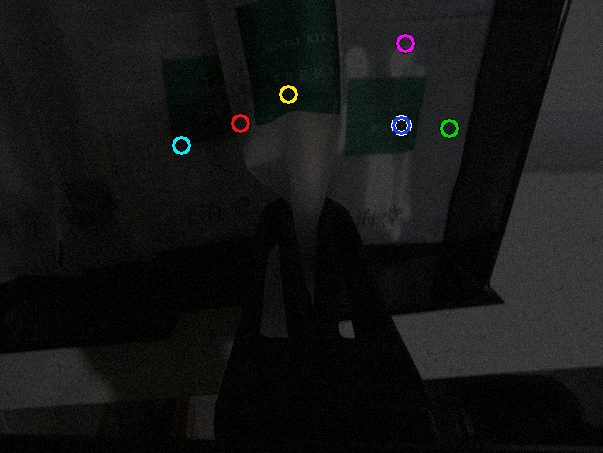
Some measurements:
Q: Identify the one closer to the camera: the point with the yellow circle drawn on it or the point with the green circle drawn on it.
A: point with the yellow circle drawn on it
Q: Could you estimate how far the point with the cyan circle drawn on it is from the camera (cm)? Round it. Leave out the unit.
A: 14
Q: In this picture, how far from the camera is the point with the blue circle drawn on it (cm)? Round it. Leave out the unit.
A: 15
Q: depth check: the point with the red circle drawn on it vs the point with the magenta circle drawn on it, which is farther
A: point with the magenta circle drawn on it
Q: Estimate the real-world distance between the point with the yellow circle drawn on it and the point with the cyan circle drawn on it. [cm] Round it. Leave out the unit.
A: 5
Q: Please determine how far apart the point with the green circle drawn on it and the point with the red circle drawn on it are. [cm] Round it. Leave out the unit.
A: 8
